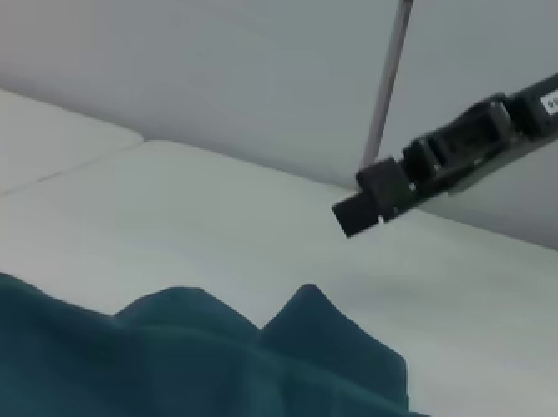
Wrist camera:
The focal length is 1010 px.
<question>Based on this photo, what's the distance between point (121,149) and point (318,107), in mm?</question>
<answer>about 162 mm</answer>
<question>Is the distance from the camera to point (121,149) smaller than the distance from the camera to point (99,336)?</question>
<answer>no</answer>
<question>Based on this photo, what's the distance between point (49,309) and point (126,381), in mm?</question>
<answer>about 63 mm</answer>
